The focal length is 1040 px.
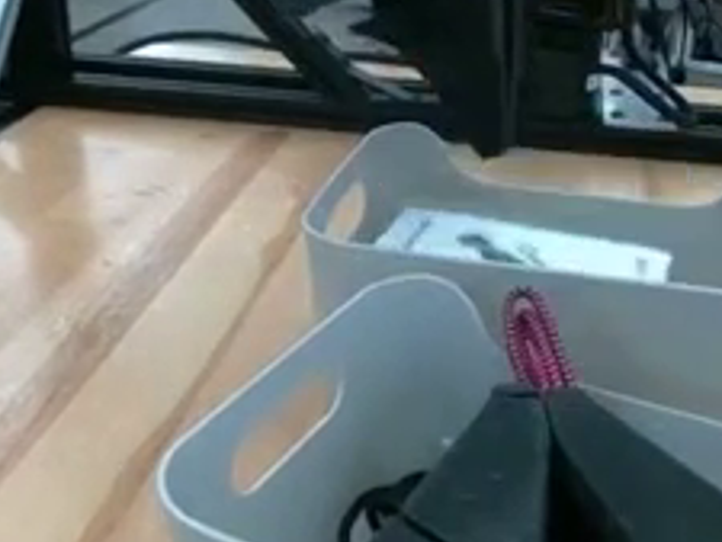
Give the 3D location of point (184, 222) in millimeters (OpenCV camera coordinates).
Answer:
(-94, -26, 572)

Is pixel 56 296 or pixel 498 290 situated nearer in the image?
pixel 498 290

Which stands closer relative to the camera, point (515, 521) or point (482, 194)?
point (515, 521)

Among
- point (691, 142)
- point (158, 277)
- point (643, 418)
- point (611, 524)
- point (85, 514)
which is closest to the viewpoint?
point (611, 524)

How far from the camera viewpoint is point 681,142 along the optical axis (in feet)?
2.20

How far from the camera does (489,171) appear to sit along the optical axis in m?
0.65

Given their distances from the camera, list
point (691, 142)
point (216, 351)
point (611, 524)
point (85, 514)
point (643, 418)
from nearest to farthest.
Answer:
point (611, 524) < point (643, 418) < point (85, 514) < point (216, 351) < point (691, 142)

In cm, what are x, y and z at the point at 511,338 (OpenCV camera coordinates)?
(5.0, 2.2, 34.3)

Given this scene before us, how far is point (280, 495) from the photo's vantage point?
11.93 inches

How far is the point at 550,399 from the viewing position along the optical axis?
10.0 centimetres

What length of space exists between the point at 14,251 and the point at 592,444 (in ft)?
1.61

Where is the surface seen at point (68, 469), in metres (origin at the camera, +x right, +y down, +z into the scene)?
(-0.104, 0.071, 0.381)

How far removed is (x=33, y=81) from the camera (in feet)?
2.40

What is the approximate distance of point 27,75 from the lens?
72.6 cm

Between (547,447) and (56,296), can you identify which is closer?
(547,447)

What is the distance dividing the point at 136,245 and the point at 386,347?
0.25m

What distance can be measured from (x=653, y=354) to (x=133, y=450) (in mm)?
195

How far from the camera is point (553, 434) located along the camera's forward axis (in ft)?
0.30

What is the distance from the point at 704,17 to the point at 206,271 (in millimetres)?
1906

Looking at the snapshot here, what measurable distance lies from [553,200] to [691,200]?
0.569ft

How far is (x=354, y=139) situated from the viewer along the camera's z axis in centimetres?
69.2

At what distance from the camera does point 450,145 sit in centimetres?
69.1

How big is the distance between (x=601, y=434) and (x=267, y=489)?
0.715 ft
